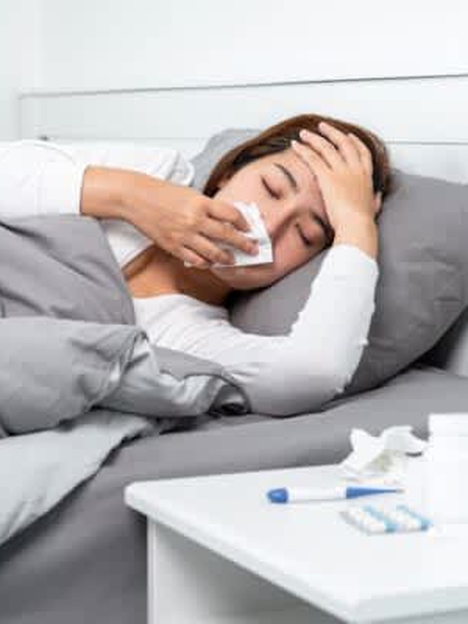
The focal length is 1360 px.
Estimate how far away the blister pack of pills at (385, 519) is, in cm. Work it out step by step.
Edges: (344, 519), (428, 520)
Actual size ≈ 7.3 cm
Size in the image = √((428 − 344)² + (520 − 519)²) = 84 px
Depth = focal length × actual size ÷ size in the image = 1360 × 7.3 ÷ 84 = 118.2 cm
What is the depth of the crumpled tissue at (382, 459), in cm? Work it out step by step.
Edges: (348, 453), (422, 453)
Actual size ≈ 7.6 cm
Size in the image = 422 − 348 = 74 px
Depth = focal length × actual size ÷ size in the image = 1360 × 7.6 ÷ 74 = 139.7 cm
